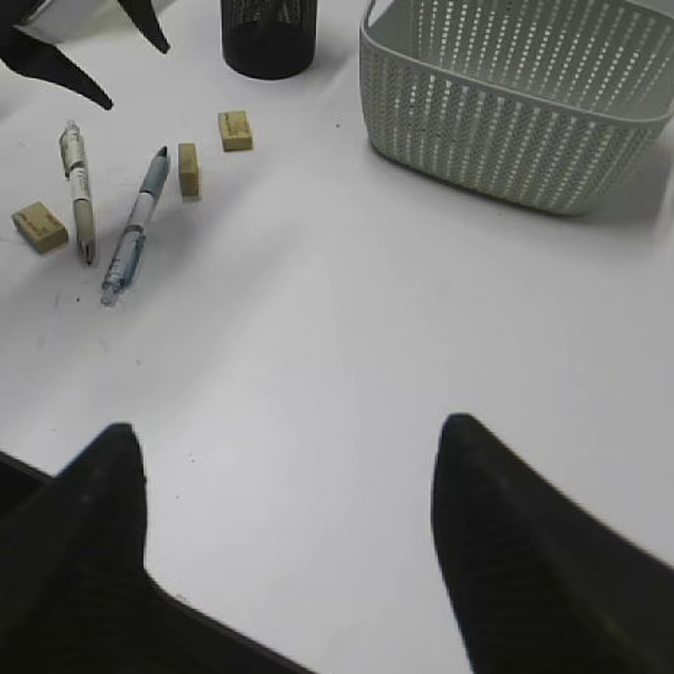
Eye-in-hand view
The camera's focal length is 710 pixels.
In the camera's view, which direction should the gripper travel to get farther from the small olive-tan eraser @ (189, 170), left or right? Answer in JSON.
Answer:
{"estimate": "right"}
If the yellow eraser @ (234, 122) is the target, which direction of camera turn would correct the aim, right or left? Answer in JSON.
Answer:
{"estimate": "left"}
If you push the small olive-tan eraser @ (189, 170) sideways from its right side, as seen from the camera, does it move away from the gripper or toward the gripper? Answer in JSON.
Answer:
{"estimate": "away from the gripper"}
